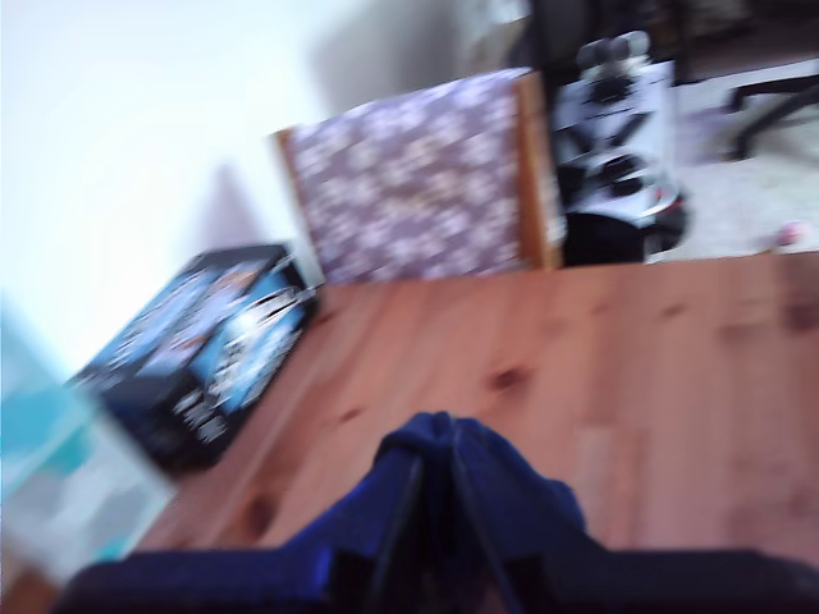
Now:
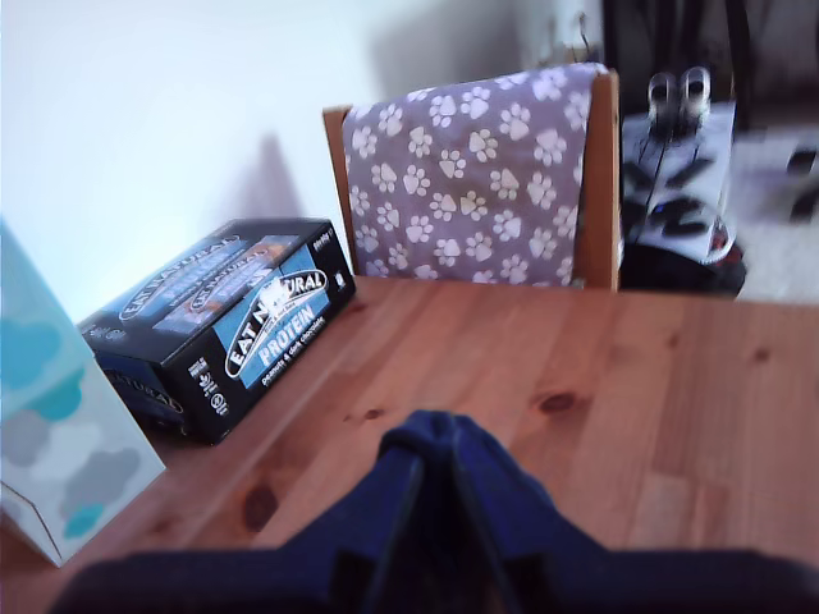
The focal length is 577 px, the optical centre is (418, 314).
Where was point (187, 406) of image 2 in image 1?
[180, 438]
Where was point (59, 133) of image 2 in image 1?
[23, 209]
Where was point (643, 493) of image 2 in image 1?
[579, 447]
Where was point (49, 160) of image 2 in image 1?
[18, 235]
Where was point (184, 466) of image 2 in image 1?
[186, 492]
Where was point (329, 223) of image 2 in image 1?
[289, 243]
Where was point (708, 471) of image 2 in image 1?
[631, 419]
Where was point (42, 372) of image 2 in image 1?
[50, 430]
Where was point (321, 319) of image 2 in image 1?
[292, 335]
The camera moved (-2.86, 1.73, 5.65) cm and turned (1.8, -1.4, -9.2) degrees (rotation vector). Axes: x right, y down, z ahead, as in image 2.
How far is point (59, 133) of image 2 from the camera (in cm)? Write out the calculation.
In image 1: (23, 209)
Lens distortion: small
With the camera's turn undone = (23, 209) rotated by (-1.8, 1.4, 9.2) degrees = (66, 170)
Disparity in y = 170 - 133 = 37 px
Pixels from centre = 170 - 314 = -144 px
Depth = (focal length * move down - pixels from centre * move ahead) / disparity = (577 * 1.73 - (-144) * 5.65) / 37 = (998.21 - (-813.6)) / 37 = 1811.81 / 37 = 49.0 cm
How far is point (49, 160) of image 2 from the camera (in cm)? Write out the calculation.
In image 1: (18, 235)
Lens distortion: small
With the camera's turn undone = (18, 235) rotated by (-1.8, 1.4, 9.2) degrees = (56, 194)
Disparity in y = 194 - 160 = 34 px
Pixels from centre = 194 - 314 = -120 px
Depth = (focal length * move down - pixels from centre * move ahead) / disparity = (577 * 1.73 - (-120) * 5.65) / 34 = (998.21 - (-678)) / 34 = 1676.21 / 34 = 49.3 cm
